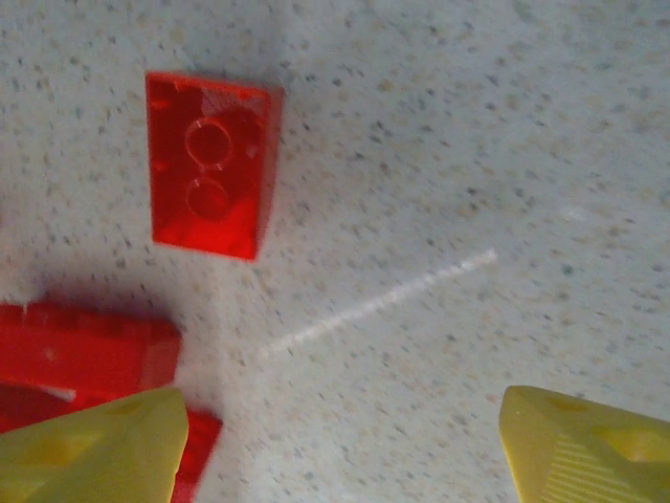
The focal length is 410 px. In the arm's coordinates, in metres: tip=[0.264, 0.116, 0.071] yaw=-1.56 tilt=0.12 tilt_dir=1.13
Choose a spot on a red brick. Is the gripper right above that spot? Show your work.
Red brick: at (211, 161)
Spot straight below the gripper: (359, 285)
Offset right in the image ≈ -0.039 m
Offset up in the image ≈ 0.048 m
Image right, in the arm's axes = (cos(yaw), sin(yaw)) = (cos(-1.56), sin(-1.56)) = (0.011, -1.000)
Image up, in the arm's axes = (-sin(yaw), cos(yaw)) = (1.000, 0.011)
Move = offset right × image right + offset up × image up = -0.039 × (0.011, -1.000) + 0.048 × (1.000, 0.011) = (0.048, 0.040) m
Goal = tip + move = (0.264, 0.116) + (0.048, 0.040) = (0.312, 0.156) m
Distance to move = √(0.048² + 0.040²) = 0.062 m
Lined up (within 0.02 m)? 0.062 ≥ 0.02, so no
